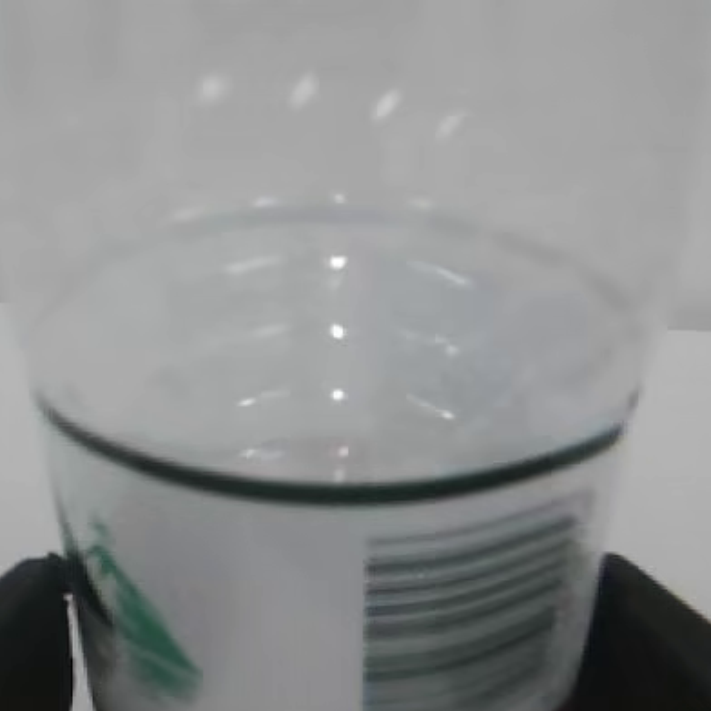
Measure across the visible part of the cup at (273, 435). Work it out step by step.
True size ≈ 17.6 cm
Edge pixels: (46, 435), (621, 435)
Apparent size = 621 - 46 = 575 px
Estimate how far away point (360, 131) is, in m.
0.299
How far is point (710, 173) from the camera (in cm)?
30.5
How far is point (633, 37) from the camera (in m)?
0.277
